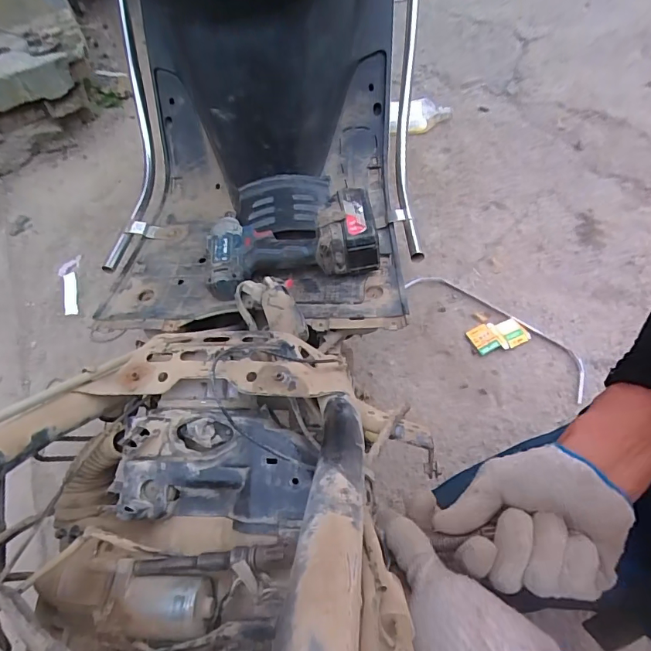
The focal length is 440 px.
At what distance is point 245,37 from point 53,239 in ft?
2.612

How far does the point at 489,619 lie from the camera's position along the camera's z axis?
11.35 inches

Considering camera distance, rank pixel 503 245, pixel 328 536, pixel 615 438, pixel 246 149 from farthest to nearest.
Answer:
pixel 503 245
pixel 246 149
pixel 615 438
pixel 328 536

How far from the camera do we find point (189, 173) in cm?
77.4

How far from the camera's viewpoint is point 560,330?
89.8 cm

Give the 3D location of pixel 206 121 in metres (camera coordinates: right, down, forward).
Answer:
(-0.175, -0.298, 0.651)

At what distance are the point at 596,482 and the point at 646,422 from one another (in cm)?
6.3

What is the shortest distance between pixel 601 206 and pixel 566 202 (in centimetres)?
7.6

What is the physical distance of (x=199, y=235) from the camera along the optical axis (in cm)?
70.8

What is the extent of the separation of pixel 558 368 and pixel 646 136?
2.569 ft

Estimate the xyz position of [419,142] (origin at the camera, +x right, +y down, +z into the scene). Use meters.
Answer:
(0.256, -0.498, 1.210)

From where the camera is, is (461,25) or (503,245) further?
(461,25)

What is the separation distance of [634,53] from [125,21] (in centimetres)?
146.3

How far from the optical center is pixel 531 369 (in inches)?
33.96

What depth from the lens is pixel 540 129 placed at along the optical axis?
1210mm

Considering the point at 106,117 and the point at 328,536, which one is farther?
the point at 106,117

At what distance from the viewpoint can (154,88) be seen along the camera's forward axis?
0.745 m

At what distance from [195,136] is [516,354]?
0.716m

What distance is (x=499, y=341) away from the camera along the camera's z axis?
34.79 inches

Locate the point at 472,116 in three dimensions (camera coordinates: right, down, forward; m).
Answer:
(0.425, -0.607, 1.290)

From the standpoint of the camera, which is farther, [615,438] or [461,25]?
[461,25]

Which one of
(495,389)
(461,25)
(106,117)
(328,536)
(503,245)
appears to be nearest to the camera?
(328,536)

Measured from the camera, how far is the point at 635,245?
0.986 meters
